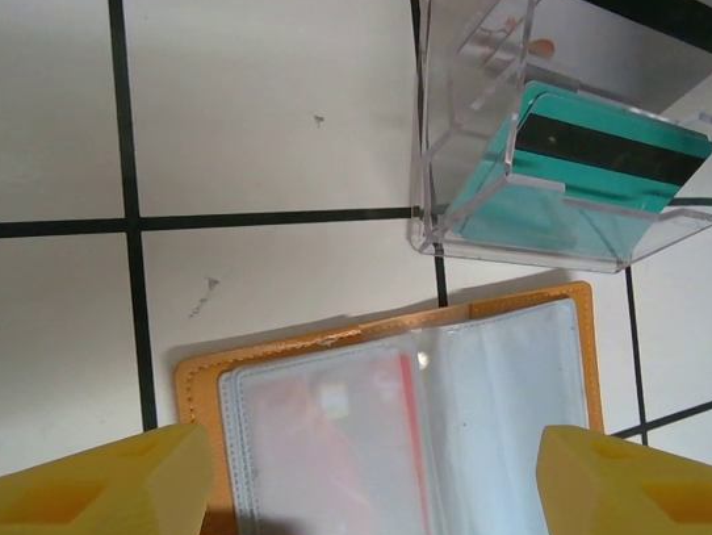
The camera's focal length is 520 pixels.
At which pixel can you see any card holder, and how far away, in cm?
[527, 375], 18.6cm
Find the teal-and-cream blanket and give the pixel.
I can't find the teal-and-cream blanket in this picture.
